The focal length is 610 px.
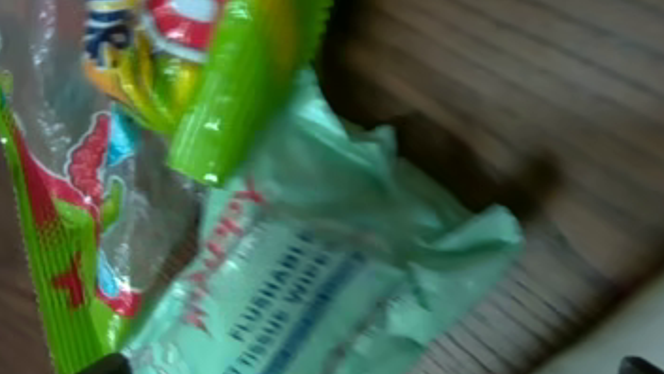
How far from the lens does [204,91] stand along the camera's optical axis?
124 millimetres

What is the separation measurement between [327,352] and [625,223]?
0.08 m

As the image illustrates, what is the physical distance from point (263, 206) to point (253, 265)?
0.044 feet

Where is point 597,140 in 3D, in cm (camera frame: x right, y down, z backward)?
(5.9, -1.0, -13.3)

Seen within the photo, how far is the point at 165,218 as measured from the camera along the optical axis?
0.509ft

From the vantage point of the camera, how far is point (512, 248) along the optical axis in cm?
13.7

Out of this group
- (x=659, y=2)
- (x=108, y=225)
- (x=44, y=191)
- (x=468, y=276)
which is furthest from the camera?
(x=44, y=191)

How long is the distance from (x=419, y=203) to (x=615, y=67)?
52mm

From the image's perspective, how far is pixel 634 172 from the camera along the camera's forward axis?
5.13 inches

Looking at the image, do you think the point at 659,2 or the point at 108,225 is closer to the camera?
the point at 659,2

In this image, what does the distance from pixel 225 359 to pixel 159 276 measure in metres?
0.03

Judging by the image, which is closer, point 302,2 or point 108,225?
point 302,2

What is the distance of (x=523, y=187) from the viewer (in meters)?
0.14

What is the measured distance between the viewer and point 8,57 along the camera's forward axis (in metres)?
0.17

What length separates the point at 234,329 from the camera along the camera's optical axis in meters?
0.14

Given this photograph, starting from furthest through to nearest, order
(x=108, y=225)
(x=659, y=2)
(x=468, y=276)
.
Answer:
(x=108, y=225) > (x=468, y=276) > (x=659, y=2)

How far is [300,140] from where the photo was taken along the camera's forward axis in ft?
0.44

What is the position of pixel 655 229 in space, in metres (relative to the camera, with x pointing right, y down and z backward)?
(0.072, 0.009, -0.131)

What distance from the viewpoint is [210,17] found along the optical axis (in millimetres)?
121

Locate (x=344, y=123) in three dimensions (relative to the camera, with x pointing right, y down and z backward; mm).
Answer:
(3, -14, -138)

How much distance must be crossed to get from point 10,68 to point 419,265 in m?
0.13

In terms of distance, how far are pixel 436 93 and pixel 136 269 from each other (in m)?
0.09
